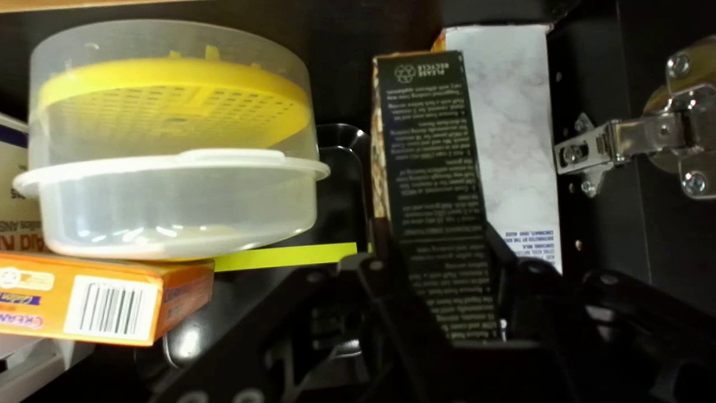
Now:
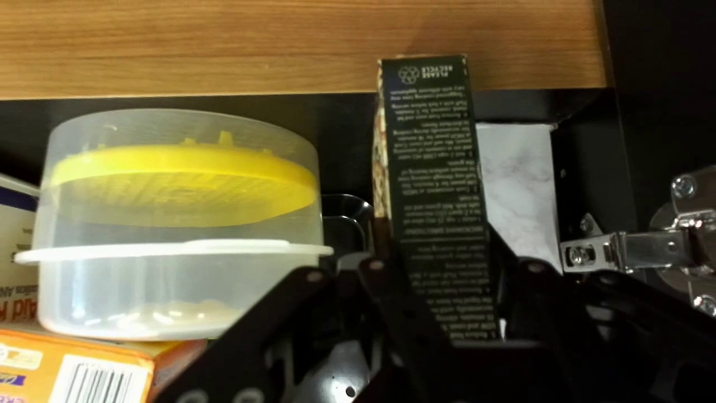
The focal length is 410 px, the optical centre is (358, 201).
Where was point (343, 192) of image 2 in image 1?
[338, 121]
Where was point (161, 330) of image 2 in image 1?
[166, 243]
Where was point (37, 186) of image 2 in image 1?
[25, 121]
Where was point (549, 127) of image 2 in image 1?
[545, 28]
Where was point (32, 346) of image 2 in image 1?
[42, 268]
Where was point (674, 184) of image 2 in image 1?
[670, 64]
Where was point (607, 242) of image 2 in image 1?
[600, 133]
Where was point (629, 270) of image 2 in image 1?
[620, 157]
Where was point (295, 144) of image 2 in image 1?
[285, 58]
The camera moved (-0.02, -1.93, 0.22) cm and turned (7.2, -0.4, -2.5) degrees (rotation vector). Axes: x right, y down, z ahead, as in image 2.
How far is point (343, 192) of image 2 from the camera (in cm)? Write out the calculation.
Same point in image 1: (338, 121)
Lens distortion: small
Corrected for the turn = (338, 121) rotated by (-7.2, 0.4, 2.5) degrees = (344, 173)
Parallax in y = 173 - 192 = -19 px
Pixels from centre = 173 - 201 = -28 px
Depth = (focal length · move down - pixels from centre · move ahead) / parallax = (410 · (-1.93) - (-28) · 0.22) / (-19) = (-791.3 - (-6.16)) / (-19) = -785.14 / (-19) = 41.3 cm
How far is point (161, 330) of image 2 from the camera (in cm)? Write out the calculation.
Same point in image 1: (166, 243)
Lens distortion: small
Corrected for the turn = (166, 243) rotated by (-7.2, 0.4, 2.5) degrees = (163, 287)
Parallax in y = 287 - 330 = -43 px
Pixels from centre = 287 - 201 = 86 px
Depth = (focal length · move down - pixels from centre · move ahead) / parallax = (410 · (-1.93) - 86 · 0.22) / (-43) = (-791.3 - 18.92) / (-43) = -810.22 / (-43) = 18.8 cm
